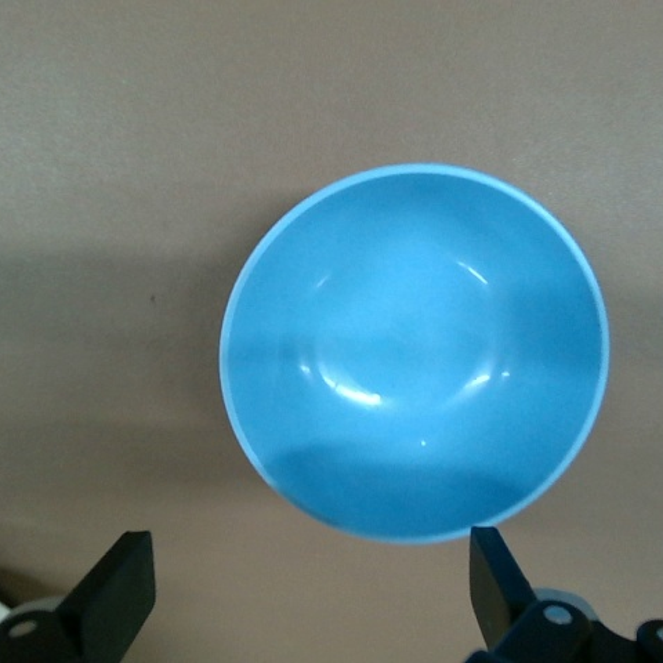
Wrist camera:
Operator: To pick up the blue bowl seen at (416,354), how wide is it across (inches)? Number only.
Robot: 5.3
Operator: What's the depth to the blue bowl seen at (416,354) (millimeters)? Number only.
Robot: 235
